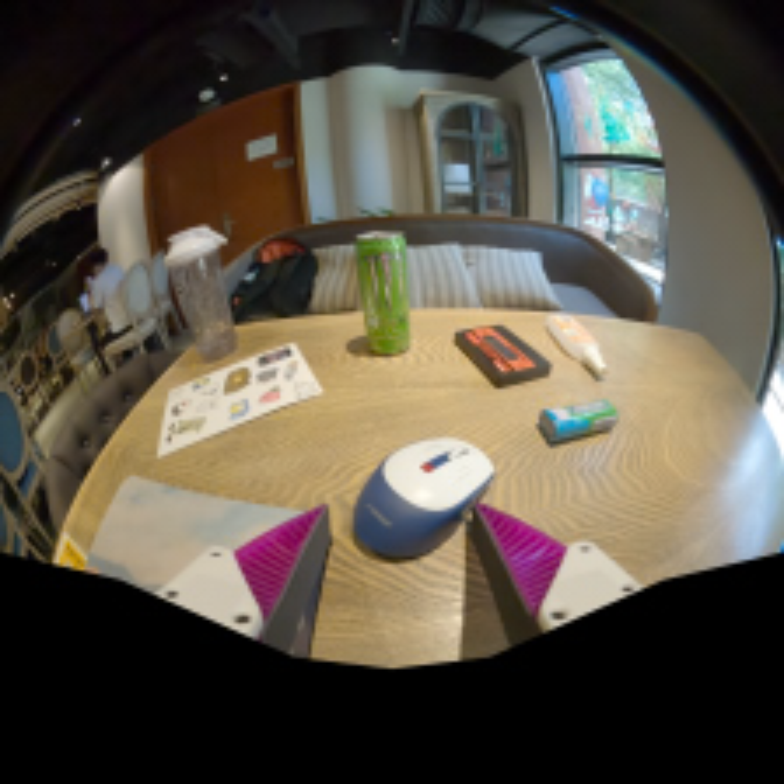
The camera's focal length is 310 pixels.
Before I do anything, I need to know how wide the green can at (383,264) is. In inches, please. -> 2.1
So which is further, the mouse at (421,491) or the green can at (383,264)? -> green can
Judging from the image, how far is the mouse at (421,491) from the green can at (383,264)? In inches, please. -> 9.7
